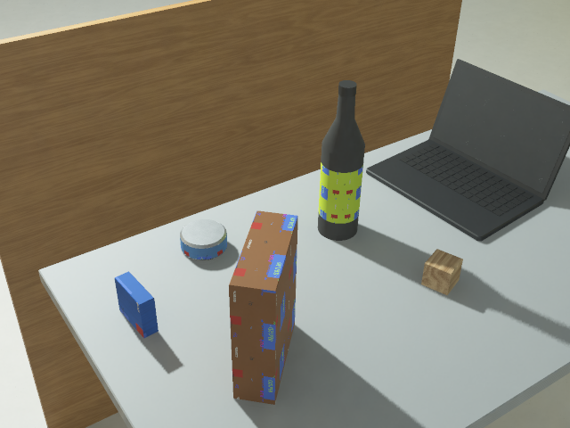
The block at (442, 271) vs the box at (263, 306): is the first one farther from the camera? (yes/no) Yes
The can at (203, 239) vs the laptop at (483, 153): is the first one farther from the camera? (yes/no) No
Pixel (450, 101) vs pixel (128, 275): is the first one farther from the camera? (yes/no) Yes
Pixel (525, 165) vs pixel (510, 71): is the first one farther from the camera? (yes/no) No
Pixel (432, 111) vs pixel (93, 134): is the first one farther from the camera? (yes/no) Yes
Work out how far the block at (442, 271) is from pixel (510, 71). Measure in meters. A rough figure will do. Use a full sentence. Taking depth into account, the block at (442, 271) and pixel (510, 71) are 3.1 m apart.
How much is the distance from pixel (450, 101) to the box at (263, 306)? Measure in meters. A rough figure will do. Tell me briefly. Straight-line distance, pixel (450, 101) to the box at (263, 306): 0.8 m.
